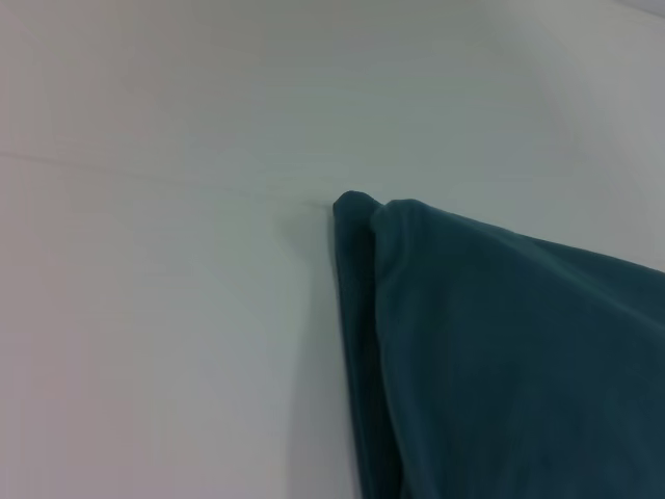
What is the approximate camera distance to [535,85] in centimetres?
56.8

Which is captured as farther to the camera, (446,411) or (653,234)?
(653,234)

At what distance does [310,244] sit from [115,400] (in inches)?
4.97

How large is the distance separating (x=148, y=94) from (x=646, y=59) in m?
0.63

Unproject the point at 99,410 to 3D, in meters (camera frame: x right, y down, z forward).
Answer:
(-0.077, 0.053, 0.217)

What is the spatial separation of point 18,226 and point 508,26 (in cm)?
56.3

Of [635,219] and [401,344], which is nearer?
[401,344]

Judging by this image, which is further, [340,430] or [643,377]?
[643,377]

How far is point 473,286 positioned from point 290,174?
4.59 inches

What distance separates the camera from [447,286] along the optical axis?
12.40 inches

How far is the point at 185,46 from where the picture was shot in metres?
0.42

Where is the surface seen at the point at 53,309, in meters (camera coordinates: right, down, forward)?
(-0.102, 0.021, 0.240)

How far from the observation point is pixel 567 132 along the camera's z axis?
1.691 feet

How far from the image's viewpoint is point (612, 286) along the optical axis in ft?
1.23

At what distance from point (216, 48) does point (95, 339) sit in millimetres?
257

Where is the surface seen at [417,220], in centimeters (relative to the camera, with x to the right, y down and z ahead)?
(5.0, -1.8, 34.5)

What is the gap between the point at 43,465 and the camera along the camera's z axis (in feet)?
0.65

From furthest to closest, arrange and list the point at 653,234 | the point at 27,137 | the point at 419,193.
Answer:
the point at 653,234 → the point at 419,193 → the point at 27,137

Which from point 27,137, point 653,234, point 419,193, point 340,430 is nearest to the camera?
point 340,430

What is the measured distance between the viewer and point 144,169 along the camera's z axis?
0.31 m

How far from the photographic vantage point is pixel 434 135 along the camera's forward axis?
43.7 centimetres

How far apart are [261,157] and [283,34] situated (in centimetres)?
16.3

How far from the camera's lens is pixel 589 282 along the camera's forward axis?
1.209 ft
